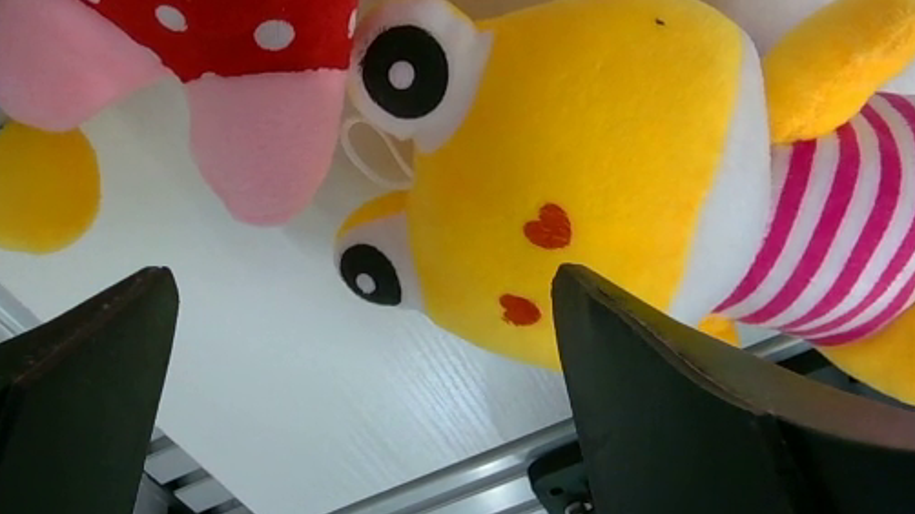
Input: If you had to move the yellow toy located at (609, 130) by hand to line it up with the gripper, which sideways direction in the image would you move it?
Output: left
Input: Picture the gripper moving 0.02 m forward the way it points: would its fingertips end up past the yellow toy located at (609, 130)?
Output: no
